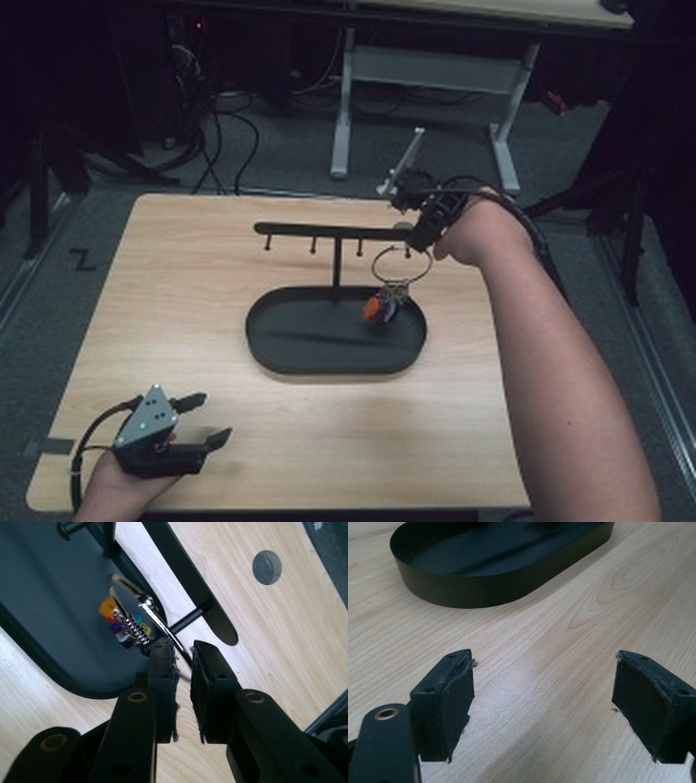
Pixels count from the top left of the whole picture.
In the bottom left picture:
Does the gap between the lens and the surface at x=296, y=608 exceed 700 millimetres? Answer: No
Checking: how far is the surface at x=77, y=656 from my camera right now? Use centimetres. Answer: 29.0 centimetres or so.
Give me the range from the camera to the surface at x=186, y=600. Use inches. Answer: Depth: 12.8 inches.
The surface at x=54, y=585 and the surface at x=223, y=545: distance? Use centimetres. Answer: Close to 23.0 centimetres.
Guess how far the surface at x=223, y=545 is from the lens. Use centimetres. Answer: Somewhere near 33.3 centimetres.
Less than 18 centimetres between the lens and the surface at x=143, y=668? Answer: No
